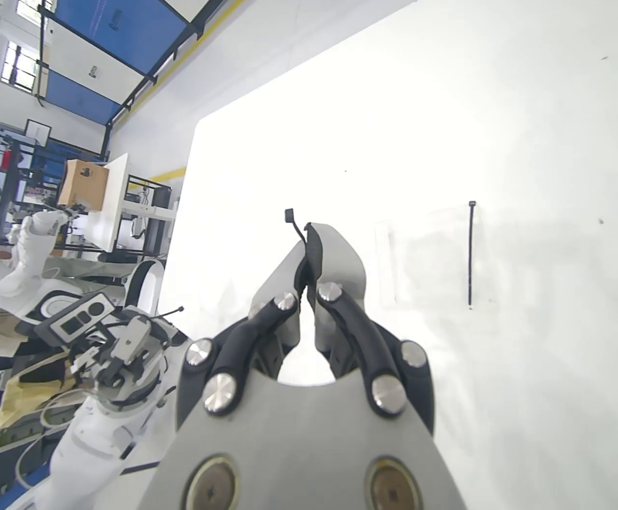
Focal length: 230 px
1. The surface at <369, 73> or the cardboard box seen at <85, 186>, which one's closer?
The closer one is the surface at <369, 73>.
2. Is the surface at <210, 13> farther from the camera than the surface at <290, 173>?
Yes.
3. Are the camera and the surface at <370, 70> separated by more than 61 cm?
No.
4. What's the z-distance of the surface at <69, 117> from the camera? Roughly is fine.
It's 334 cm away.
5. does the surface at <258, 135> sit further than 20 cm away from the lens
Yes.
